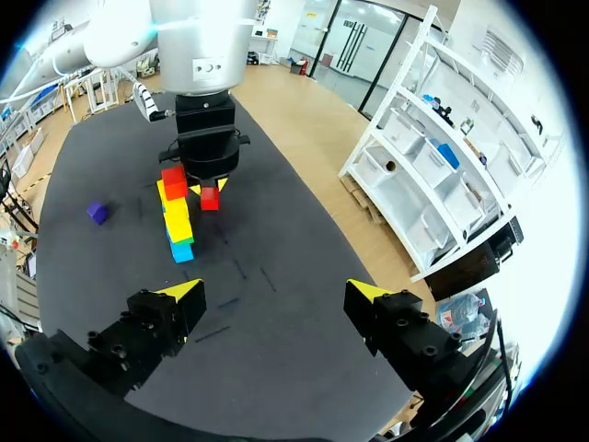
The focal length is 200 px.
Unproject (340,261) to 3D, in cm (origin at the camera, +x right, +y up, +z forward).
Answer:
(10.9, -8.8, 34.9)

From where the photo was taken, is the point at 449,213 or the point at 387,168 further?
the point at 387,168

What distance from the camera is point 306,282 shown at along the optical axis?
0.311m

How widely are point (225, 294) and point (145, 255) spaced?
147mm

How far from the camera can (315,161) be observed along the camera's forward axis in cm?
166.5

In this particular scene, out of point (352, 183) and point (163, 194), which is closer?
point (163, 194)

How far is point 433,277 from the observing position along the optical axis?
117.9cm

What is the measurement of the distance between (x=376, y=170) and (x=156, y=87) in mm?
2925

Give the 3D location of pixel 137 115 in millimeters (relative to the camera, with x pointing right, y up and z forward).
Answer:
(-470, 322, 441)

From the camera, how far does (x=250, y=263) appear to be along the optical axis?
0.305 metres

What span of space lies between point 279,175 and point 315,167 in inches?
49.94

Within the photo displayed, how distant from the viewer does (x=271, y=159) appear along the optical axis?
45.5cm

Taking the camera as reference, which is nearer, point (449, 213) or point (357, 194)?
point (449, 213)

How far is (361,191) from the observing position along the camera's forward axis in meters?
1.540

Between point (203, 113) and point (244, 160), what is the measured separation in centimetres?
25.7

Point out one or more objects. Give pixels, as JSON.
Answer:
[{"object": "purple cube", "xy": [96, 212]}]

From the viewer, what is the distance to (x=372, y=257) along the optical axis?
1.260 m

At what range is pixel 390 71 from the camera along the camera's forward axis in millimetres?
1945
